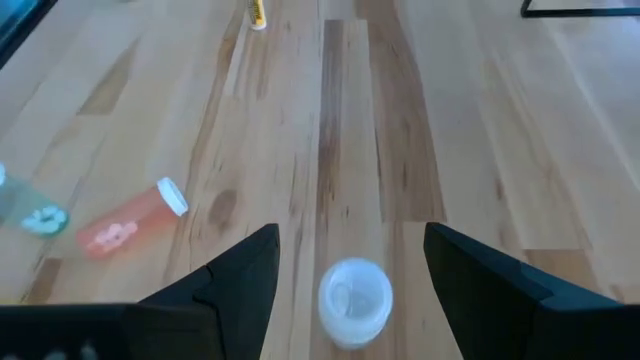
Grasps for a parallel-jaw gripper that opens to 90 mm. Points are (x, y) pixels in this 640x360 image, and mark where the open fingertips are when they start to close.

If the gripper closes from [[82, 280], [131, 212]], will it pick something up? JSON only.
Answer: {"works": false, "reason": "finger_hits_object"}

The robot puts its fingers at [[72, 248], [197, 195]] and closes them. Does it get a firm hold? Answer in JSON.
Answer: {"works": true}

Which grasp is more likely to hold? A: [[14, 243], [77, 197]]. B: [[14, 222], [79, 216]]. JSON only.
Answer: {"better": "A", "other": "slips"}

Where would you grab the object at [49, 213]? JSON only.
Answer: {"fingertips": [[14, 241], [75, 196]]}

